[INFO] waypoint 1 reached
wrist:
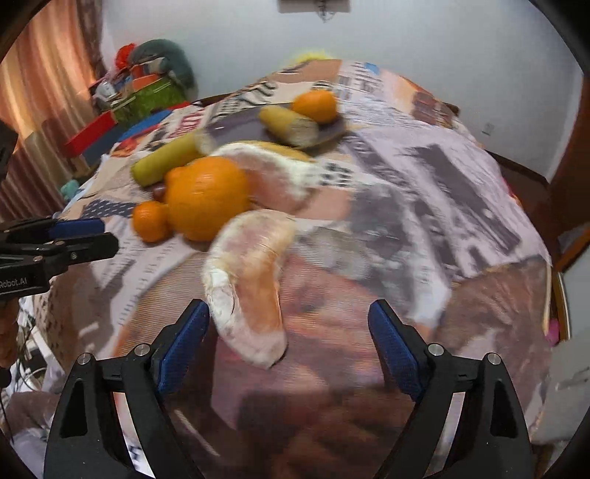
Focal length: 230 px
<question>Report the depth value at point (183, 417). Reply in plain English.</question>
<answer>In this image, the depth of point (183, 417) is roughly 0.082m.</answer>
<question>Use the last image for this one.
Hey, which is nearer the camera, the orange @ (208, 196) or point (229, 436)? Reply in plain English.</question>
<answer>Between the orange @ (208, 196) and point (229, 436), the lens is nearest to point (229, 436).</answer>
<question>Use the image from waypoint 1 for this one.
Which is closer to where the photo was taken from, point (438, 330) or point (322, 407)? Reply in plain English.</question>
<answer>Comparing point (438, 330) with point (322, 407), the nearer to the camera is point (322, 407).</answer>
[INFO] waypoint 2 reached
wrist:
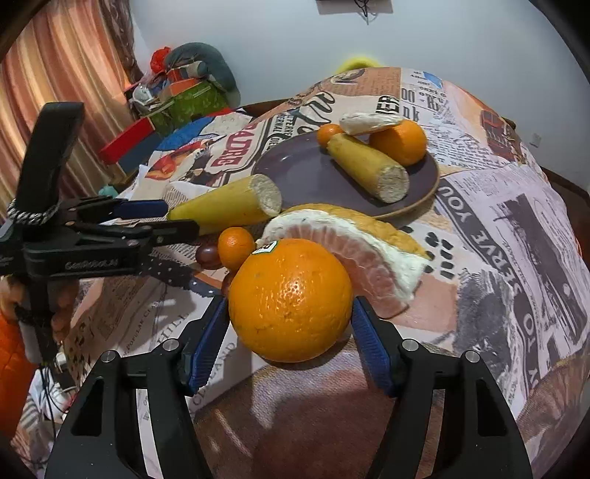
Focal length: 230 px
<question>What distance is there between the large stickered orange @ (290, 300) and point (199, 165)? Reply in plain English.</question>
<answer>In the real scene, the large stickered orange @ (290, 300) and point (199, 165) are separated by 0.262m, point to point.</answer>
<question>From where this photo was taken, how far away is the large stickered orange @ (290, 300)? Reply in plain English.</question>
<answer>From the lens, the large stickered orange @ (290, 300) is about 0.093m away.</answer>
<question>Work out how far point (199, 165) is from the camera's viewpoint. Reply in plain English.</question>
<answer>Seen from the camera, point (199, 165) lies at a depth of 0.283m.</answer>
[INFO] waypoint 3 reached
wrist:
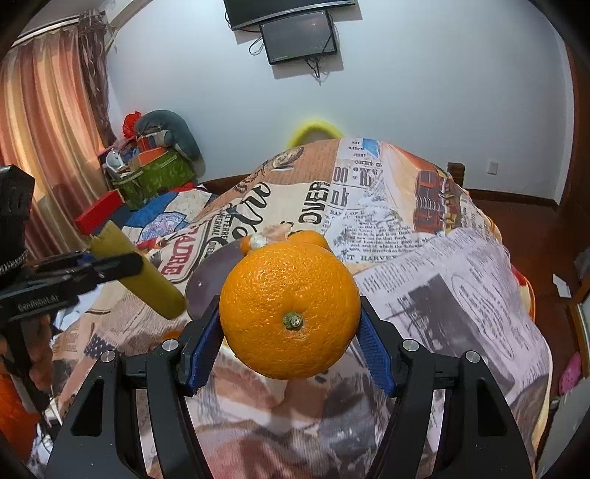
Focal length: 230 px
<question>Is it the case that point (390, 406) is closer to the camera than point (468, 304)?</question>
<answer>Yes.</answer>
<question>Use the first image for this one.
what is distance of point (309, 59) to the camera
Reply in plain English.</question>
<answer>The depth of point (309, 59) is 1.047m.</answer>
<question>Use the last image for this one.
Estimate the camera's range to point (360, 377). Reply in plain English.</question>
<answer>The camera sees point (360, 377) at a depth of 0.163m.</answer>
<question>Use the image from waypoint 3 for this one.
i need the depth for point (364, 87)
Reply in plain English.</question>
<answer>The depth of point (364, 87) is 1.018m.</answer>
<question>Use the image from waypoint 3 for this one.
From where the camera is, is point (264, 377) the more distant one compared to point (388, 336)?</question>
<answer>Yes.</answer>
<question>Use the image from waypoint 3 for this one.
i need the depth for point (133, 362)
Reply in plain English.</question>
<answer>The distance between the lens and point (133, 362) is 0.064m.</answer>
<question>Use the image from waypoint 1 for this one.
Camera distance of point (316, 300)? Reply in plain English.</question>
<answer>The camera depth at point (316, 300) is 0.126m.</answer>
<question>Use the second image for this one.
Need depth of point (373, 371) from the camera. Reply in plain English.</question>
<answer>The depth of point (373, 371) is 0.074m.</answer>
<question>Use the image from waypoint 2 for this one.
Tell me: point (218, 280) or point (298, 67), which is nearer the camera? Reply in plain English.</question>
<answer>In the comparison between point (218, 280) and point (298, 67), the closer to the camera is point (218, 280).</answer>
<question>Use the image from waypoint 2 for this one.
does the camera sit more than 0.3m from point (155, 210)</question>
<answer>No.</answer>
